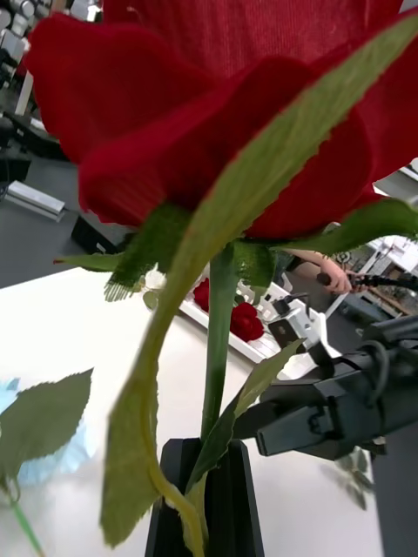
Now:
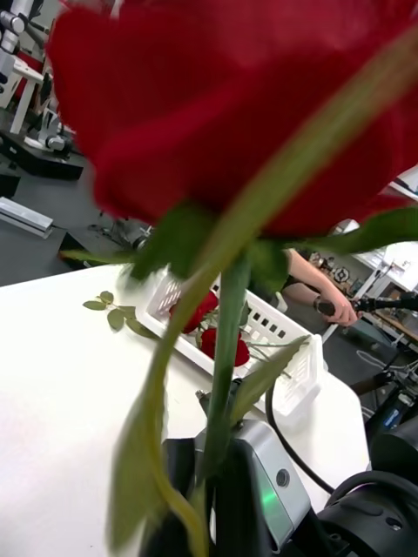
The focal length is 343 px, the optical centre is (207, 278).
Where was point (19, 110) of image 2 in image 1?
[23, 91]
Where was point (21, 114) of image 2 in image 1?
[25, 95]
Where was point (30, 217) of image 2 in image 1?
[43, 200]
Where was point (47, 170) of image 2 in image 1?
[54, 152]
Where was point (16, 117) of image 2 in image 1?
[21, 97]
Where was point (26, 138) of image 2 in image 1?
[32, 120]
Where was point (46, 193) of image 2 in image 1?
[55, 176]
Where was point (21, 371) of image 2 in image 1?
[86, 342]
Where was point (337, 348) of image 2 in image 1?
[338, 328]
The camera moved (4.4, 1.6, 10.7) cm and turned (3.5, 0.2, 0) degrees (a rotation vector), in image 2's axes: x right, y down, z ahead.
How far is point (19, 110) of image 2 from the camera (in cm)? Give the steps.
Same point in image 1: (23, 91)
Lens distortion: small
With the camera's turn undone = (23, 91) rotated by (-3.5, -0.2, 0) degrees = (27, 117)
Shift in x = 27 - 19 = 8 px, too small to triangulate
Depth by eye ≈ 374.5 cm
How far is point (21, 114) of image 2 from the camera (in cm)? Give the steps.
Same point in image 1: (25, 95)
Lens distortion: small
With the camera's turn undone = (25, 95) rotated by (-3.5, -0.2, 0) degrees = (29, 121)
Shift in x = 29 - 21 = 8 px, too small to triangulate
Depth by eye ≈ 376.4 cm
